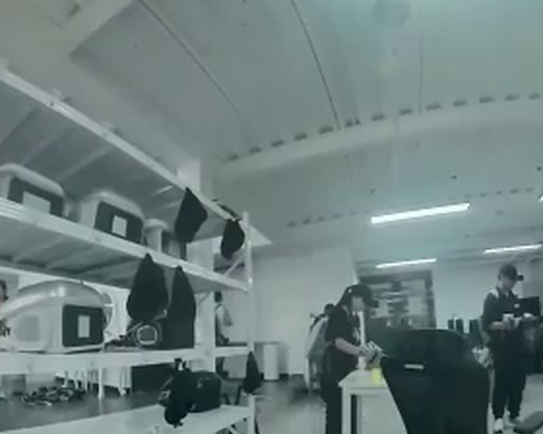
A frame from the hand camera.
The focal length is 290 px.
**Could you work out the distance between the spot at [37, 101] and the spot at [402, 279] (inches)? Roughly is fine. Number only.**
253

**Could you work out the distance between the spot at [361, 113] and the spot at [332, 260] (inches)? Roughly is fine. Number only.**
128

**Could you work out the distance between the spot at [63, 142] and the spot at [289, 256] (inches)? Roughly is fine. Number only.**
187

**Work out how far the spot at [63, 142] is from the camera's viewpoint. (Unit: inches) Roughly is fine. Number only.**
39

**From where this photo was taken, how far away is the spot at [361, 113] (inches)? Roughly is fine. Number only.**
102

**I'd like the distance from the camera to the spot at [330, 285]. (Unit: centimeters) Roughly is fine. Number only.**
523

